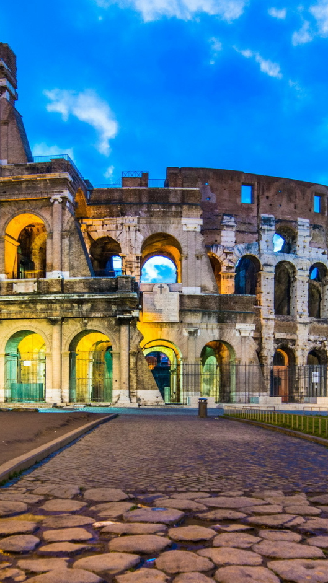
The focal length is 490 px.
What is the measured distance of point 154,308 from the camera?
25044 mm

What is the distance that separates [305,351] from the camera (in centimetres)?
2836

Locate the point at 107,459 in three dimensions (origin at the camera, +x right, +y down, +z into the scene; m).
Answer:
(-0.80, 2.37, 6.77)

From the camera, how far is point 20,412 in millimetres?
14844

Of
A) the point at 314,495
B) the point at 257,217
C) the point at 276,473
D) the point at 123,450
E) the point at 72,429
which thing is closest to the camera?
the point at 314,495

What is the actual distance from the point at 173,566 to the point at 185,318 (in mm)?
22420

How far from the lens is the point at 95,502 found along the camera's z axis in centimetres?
428

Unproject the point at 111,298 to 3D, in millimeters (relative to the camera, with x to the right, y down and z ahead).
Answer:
(-2315, 317, 21769)

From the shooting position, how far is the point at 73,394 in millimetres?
22201

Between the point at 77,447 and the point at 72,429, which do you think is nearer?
the point at 77,447

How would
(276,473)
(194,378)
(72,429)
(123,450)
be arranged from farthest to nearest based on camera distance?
(194,378) > (72,429) > (123,450) > (276,473)

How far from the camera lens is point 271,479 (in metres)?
5.40

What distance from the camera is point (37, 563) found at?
9.12 ft

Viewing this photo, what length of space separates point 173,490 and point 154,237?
22808 mm

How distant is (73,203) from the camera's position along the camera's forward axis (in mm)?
23961

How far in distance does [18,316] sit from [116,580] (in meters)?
20.7

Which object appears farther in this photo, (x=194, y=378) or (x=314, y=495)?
(x=194, y=378)

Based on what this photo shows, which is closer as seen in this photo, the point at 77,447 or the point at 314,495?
the point at 314,495

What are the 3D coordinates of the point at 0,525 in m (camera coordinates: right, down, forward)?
(-1.20, 1.73, 3.51)

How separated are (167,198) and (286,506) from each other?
23.0 m

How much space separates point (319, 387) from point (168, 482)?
2556 centimetres

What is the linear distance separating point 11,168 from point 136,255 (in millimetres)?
7298

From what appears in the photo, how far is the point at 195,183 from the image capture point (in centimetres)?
2660
